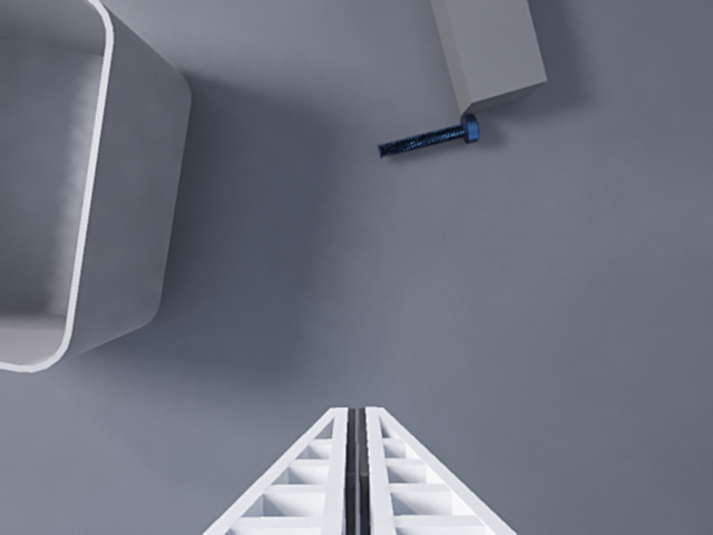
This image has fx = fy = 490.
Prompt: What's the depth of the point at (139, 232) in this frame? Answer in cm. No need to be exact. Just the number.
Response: 23

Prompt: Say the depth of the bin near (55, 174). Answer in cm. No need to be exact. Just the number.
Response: 27

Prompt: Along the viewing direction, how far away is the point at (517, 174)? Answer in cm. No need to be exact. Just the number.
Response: 27

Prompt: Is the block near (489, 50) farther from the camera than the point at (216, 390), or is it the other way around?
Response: point at (216, 390)

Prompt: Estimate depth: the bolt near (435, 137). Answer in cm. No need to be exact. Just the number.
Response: 26

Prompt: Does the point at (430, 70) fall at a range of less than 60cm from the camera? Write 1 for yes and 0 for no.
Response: 1

